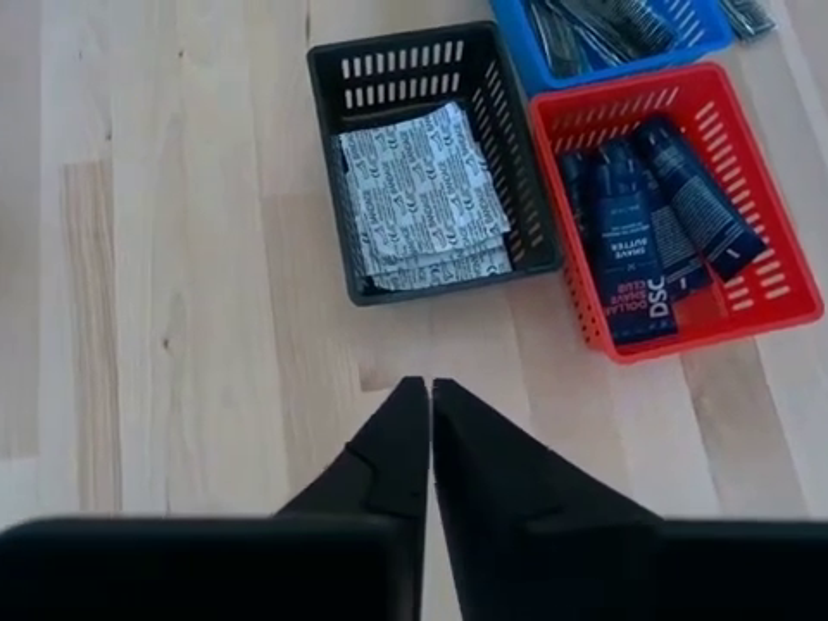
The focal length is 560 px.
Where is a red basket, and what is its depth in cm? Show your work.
Position in the image: (768, 301)
Edge pixels: (563, 235), (773, 186)
Size in the image = √((773 - 563)² + (235 - 186)²) = 216 px
Physical size ≈ 11.5 cm
Distance = focal length · physical size / size in the image = 560 · 11.5 / 216 = 29.8 cm
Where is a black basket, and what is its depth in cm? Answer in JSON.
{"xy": [385, 78], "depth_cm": 34.1}
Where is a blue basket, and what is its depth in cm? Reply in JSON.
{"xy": [711, 26], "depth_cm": 31.9}
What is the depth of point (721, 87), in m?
0.307
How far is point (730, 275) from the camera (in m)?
0.319
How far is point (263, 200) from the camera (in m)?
0.352
